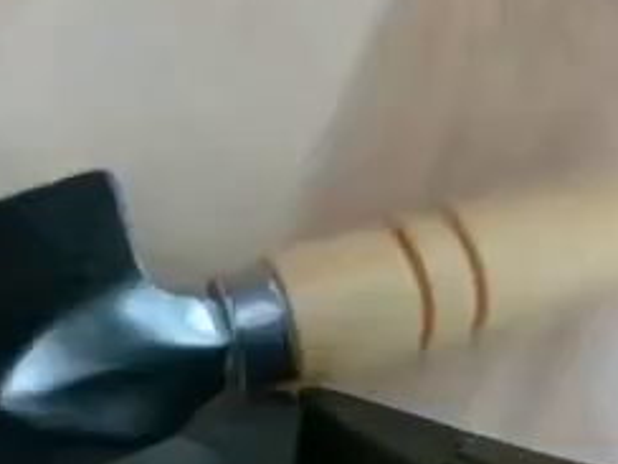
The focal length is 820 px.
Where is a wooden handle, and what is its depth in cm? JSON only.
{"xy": [398, 287], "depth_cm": 10.5}
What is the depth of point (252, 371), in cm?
9.8
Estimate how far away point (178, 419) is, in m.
0.096
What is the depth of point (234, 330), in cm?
9.8
